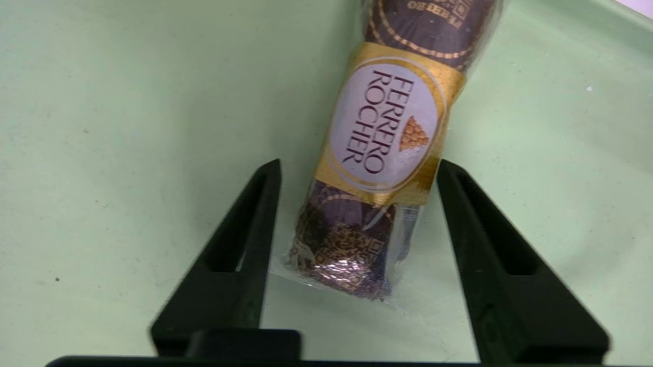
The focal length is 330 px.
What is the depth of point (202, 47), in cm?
12.2
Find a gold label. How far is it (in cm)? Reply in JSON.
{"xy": [402, 88], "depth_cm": 9.1}
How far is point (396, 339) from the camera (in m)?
0.144
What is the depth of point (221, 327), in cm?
6.5
